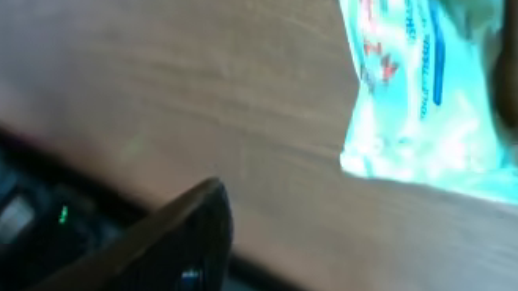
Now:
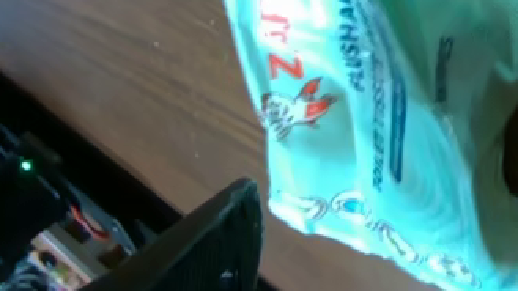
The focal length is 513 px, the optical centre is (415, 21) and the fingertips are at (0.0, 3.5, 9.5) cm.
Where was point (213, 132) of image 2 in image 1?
[263, 141]
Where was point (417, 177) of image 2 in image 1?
[451, 95]
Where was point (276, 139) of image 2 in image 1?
[367, 91]
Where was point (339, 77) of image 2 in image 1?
[402, 50]
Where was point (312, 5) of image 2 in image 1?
[389, 10]
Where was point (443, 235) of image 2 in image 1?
[466, 133]
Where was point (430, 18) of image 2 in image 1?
[458, 3]
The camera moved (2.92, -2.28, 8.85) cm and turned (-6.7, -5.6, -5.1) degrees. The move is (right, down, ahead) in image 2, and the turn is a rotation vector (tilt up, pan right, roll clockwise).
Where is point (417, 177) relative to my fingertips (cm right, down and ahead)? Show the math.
Same point in image 1: (451, 95)
Lens distortion: small
Corrected for the turn = (451, 95) rotated by (6.7, 5.6, 5.1) degrees = (497, 40)
Disparity in y = 40 − 177 = -137 px
Pixels from centre = 40 − 21 = 19 px
Depth = (focal length × move down − pixels from centre × move ahead) ÷ disparity = (513 × (-2.28) − 19 × 8.85) ÷ (-137) = (-1169.64 − 168.15) ÷ (-137) = -1337.79 ÷ (-137) = 9.8 cm
Right of the camera = (x − centre x) × depth ÷ focal length = (417 − 415) × 9.8 ÷ 513 = 0.0 cm
Down from the camera = (y − centre y) × depth ÷ focal length = (177 − 21) × 9.8 ÷ 513 = 3.0 cm
Offset = (right, down, depth) − fingertips = (0.0, 3.0, 9.8) − (0.0, 3.5, 9.5) = (0.0, -0.5, 0.3) cm
If I closed now, would that point be between the fingertips? yes
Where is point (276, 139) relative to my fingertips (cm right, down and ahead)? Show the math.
Same point in image 1: (367, 91)
Lens distortion: small
Corrected for the turn = (367, 91) rotated by (6.7, 5.6, 5.1) degrees = (414, 28)
Disparity in x = 414 − 276 = 138 px
Pixels from centre = 414 − 415 = -1 px
Depth = (focal length × move right − pixels from centre × move ahead) ÷ disparity = (513 × 2.92 − (-1) × 8.85) ÷ 138 = (1497.96 − (-8.85)) ÷ 138 = 1506.81 ÷ 138 = 10.9 cm
Right of the camera = (x − centre x) × depth ÷ focal length = (276 − 415) × 10.9 ÷ 513 = -3.0 cm
Down from the camera = (y − centre y) × depth ÷ focal length = (139 − 21) × 10.9 ÷ 513 = 2.5 cm
Offset = (right, down, depth) − fingertips = (-3.0, 2.5, 10.9) − (0.0, 3.5, 9.5) = (-3.0, -1.0, 1.4) cm
If I closed now, would that point be between the fingertips? no
